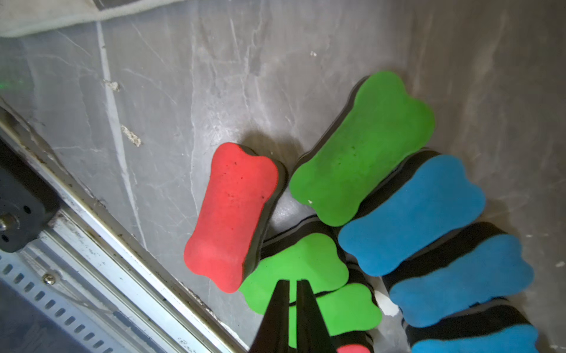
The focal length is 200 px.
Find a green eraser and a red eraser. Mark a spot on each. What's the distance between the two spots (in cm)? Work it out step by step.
Green eraser: pixel (382, 128), depth ≈ 9.2 cm
Red eraser: pixel (246, 183), depth ≈ 10.4 cm
Offset in the image plane ≈ 6.9 cm
Depth offset = 10.4 − 9.2 = 1.2 cm
Total distance = √(offset in the image plane² + depth offset²) = √(6.9² + 1.2²) = 7.0 cm
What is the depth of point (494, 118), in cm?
10.3
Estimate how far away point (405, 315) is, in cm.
12.4
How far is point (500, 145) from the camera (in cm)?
10.6
